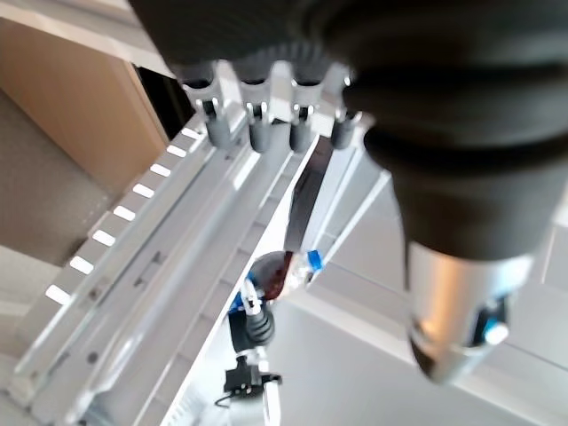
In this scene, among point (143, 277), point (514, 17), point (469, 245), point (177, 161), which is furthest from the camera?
point (177, 161)

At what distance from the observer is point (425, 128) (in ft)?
0.18

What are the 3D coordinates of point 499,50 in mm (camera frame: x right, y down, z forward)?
(33, -28, 44)

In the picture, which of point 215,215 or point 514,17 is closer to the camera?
point 514,17

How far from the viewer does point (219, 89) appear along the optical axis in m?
0.13

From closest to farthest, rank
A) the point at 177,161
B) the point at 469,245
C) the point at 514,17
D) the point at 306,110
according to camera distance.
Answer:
the point at 514,17, the point at 469,245, the point at 306,110, the point at 177,161

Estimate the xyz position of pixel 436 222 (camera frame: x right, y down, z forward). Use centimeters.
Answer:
(3.6, -0.1, 6.9)

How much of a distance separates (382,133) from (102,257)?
0.854 ft

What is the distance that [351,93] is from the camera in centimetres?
6.6

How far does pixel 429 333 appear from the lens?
96mm

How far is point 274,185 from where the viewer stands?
286mm

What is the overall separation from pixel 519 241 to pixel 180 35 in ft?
0.32

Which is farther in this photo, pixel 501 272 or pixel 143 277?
pixel 143 277

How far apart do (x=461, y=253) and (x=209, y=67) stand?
10.4cm

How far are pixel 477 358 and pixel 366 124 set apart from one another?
0.549 feet

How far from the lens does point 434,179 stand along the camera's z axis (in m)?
0.06

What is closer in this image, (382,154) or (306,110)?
(382,154)

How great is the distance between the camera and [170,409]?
0.18m

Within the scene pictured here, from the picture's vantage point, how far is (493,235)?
0.06 metres

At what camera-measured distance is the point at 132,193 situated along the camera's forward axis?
29.3 centimetres

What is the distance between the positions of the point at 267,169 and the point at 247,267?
117 millimetres

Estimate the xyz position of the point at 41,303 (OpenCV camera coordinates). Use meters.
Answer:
(-0.201, 0.061, 0.225)
